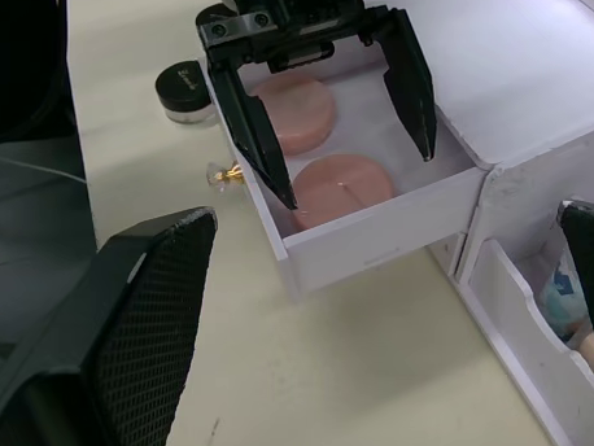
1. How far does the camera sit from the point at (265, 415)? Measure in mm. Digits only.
296
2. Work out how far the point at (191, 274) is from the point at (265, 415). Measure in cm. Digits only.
22.9
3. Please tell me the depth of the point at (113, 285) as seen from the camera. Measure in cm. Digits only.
6.7
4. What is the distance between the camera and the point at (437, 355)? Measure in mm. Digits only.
306
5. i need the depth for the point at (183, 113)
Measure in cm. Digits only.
41.8
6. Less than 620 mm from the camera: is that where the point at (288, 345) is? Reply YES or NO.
YES
